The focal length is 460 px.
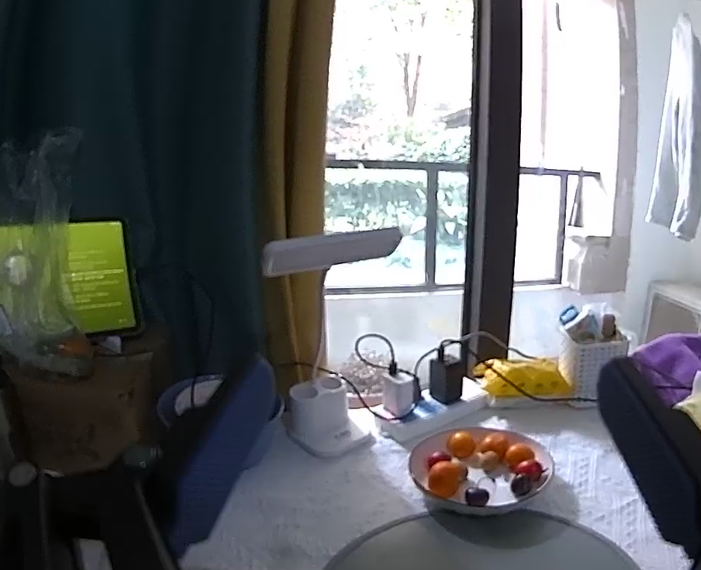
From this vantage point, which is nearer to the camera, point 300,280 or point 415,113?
point 300,280

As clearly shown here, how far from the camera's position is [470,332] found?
2.636 ft

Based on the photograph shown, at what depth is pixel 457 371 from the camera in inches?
26.62

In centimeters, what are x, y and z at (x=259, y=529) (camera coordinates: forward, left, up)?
(45.2, 11.0, -27.0)

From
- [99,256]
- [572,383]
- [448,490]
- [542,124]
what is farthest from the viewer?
[542,124]

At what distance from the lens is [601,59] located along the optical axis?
0.761m

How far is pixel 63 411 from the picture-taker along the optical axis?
1.493ft

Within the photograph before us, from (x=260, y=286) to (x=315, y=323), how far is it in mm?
94

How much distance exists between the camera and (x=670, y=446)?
6.9 centimetres

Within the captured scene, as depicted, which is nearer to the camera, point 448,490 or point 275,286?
point 448,490

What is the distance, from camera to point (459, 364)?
26.64 inches

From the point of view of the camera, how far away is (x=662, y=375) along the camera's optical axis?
0.610 meters

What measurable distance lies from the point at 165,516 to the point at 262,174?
527 millimetres

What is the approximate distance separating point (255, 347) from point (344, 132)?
1.214ft

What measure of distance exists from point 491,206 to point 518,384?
0.972 ft

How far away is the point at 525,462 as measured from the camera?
0.502 meters

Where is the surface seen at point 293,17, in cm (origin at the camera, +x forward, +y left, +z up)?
(48.9, 8.2, 32.0)

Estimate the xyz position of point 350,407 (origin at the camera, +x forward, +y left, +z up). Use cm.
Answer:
(73.3, 0.4, -20.0)

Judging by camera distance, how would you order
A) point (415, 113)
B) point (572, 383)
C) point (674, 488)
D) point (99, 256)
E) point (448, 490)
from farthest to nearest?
point (415, 113)
point (572, 383)
point (99, 256)
point (448, 490)
point (674, 488)

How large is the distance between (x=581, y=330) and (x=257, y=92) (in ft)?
1.953

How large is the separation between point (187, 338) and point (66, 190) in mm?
291

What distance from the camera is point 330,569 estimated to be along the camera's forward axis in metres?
0.395
